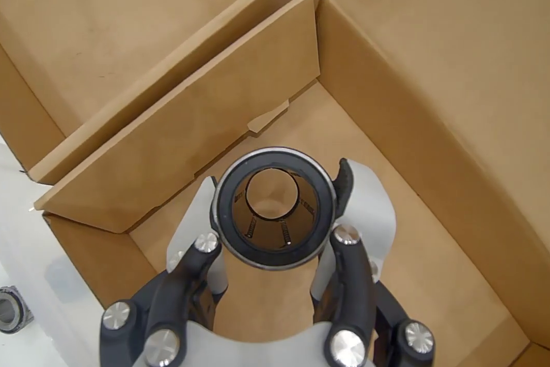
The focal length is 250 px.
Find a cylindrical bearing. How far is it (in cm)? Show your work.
Location: (272, 237)
Edge pixels: (259, 268), (288, 148)
Size in the image = √((288 - 259)² + (268 - 148)²) = 123 px
Physical size ≈ 5.0 cm
Depth = focal length · physical size / size in the image = 250 · 5.0 / 123 = 10.2 cm
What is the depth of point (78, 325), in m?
0.193
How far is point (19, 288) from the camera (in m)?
0.197
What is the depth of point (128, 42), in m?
0.209
